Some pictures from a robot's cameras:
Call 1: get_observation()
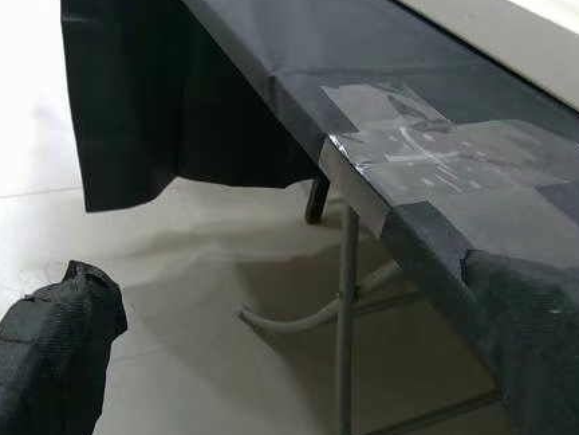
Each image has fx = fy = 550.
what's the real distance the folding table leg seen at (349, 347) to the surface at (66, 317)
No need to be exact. approx 66 cm
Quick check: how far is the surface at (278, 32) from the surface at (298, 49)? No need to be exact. Roughly 3 cm in a straight line.
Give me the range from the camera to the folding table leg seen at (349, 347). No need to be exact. Approximately 71 cm.
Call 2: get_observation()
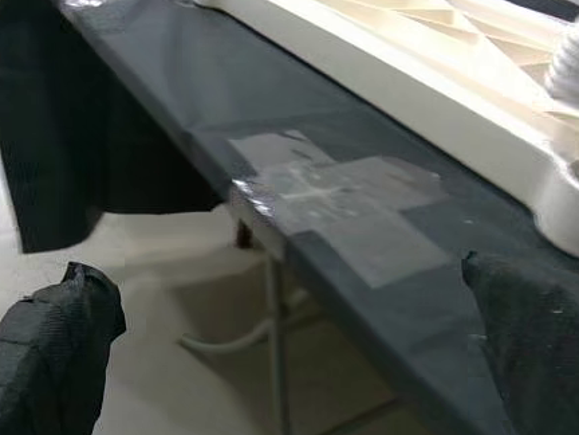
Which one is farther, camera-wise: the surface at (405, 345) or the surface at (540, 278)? That's the surface at (405, 345).
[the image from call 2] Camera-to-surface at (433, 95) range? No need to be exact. About 39 cm from the camera.
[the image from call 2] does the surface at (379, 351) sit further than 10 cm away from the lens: Yes
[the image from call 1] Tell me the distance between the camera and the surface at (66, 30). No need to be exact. About 77 cm.
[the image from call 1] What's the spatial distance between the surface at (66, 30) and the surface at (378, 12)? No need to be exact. About 53 cm apart.
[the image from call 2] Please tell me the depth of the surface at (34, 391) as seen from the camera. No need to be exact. About 7 cm from the camera.
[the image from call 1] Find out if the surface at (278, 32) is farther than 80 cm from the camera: No
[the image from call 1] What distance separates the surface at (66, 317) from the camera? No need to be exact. Maybe 8 cm.
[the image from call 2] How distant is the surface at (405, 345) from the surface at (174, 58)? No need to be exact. I get 34 cm.
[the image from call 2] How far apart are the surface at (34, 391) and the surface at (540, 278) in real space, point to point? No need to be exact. The distance is about 8 cm.
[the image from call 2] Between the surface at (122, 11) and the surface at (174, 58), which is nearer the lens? Closer: the surface at (174, 58)
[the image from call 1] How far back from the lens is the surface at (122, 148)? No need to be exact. Roughly 88 cm.
